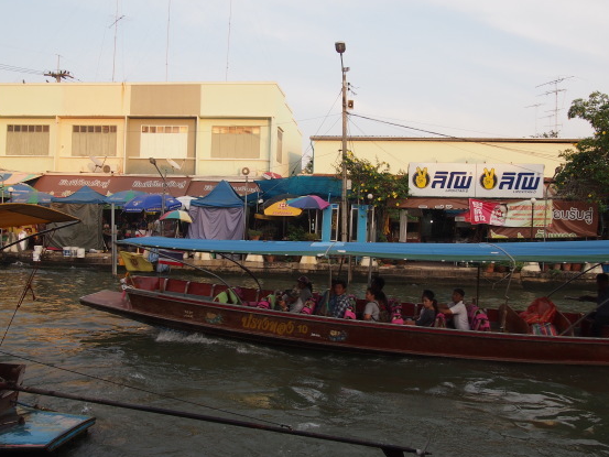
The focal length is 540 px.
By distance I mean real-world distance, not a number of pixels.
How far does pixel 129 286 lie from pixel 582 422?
7896mm

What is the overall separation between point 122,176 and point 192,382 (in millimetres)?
18389

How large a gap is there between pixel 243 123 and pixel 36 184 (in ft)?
31.8

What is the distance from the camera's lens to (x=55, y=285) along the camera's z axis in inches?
667

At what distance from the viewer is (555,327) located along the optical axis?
362 inches

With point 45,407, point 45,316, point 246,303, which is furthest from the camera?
point 45,316

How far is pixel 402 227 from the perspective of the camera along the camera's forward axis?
2100 cm

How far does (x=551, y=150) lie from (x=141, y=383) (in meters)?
18.5

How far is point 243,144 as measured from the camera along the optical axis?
24.4 metres

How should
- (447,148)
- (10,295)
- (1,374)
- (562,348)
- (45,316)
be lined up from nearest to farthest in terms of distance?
(1,374), (562,348), (45,316), (10,295), (447,148)

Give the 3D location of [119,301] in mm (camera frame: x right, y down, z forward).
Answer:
(-3559, 1400, 10601)

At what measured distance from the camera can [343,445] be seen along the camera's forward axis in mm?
6003

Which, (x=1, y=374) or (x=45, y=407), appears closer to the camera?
(x=1, y=374)

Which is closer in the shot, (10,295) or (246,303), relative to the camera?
(246,303)

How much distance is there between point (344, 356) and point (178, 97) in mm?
18596

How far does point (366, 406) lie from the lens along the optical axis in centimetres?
723

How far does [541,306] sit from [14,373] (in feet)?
26.2

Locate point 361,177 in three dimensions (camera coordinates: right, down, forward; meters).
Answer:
(2.15, -1.90, 20.34)

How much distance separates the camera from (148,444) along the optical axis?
19.7 ft

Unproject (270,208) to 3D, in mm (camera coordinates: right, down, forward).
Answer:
(-1232, -721, 19804)

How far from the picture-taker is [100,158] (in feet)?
83.5

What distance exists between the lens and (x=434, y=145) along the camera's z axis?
21.6 meters

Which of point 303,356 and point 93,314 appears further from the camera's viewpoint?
point 93,314
